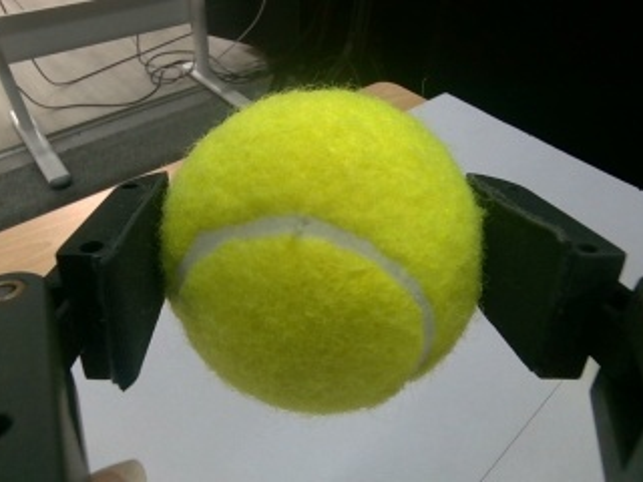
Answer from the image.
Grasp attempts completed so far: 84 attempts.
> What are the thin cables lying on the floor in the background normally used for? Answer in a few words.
Carrying power or data
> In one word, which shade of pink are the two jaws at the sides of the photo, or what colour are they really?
Black
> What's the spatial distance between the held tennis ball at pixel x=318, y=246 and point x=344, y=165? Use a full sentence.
The straight-line distance between the held tennis ball at pixel x=318, y=246 and point x=344, y=165 is 0.015 metres.
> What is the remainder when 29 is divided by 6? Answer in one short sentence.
The remainder is 5.
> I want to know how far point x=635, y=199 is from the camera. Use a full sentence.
Measured from the camera, point x=635, y=199 is 0.476 metres away.
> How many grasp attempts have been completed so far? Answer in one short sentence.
So far, 84 attempts have been completed.
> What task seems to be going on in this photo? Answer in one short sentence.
A tennis ball is being gripped and held above a table.
